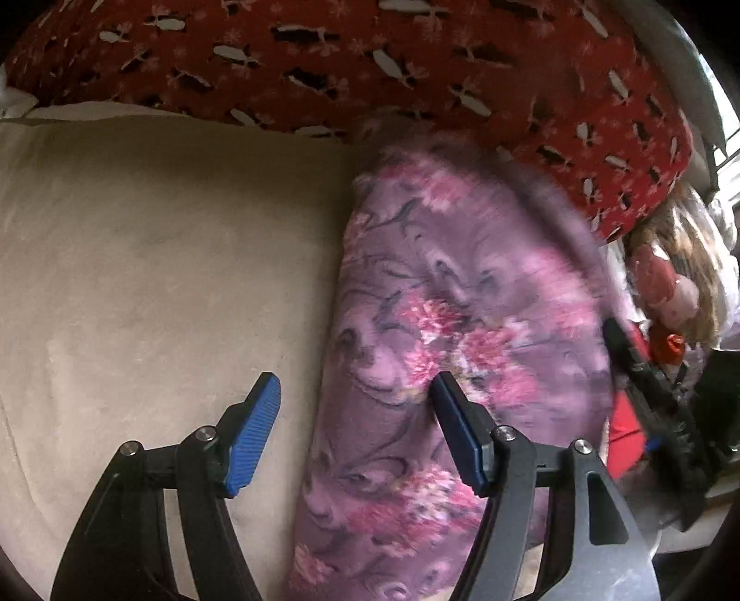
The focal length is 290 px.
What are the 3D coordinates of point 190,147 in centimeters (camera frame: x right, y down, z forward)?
(-11.3, -10.1, 13.8)

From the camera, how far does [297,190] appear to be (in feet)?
0.511

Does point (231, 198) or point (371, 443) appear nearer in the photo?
point (371, 443)

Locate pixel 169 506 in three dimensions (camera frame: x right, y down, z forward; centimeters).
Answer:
(-9.0, 9.3, 8.1)

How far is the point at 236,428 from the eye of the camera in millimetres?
74

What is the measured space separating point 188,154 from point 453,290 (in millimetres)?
178

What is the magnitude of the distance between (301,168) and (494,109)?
178mm

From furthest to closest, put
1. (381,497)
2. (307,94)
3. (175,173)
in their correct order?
(307,94) > (175,173) > (381,497)

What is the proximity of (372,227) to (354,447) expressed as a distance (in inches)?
3.99

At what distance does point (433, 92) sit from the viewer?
18.3 cm

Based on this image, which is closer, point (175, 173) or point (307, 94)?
point (175, 173)

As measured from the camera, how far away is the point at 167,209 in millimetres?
121

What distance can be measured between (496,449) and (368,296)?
80 millimetres

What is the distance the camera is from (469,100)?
184 millimetres

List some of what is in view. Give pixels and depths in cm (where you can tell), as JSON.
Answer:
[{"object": "beige suede-like cushion", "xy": [153, 259], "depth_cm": 11.2}, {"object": "red patterned pillow", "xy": [416, 60]}]

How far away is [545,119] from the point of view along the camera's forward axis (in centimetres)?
18.3

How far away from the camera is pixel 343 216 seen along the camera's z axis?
0.162 m

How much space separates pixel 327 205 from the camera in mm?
160
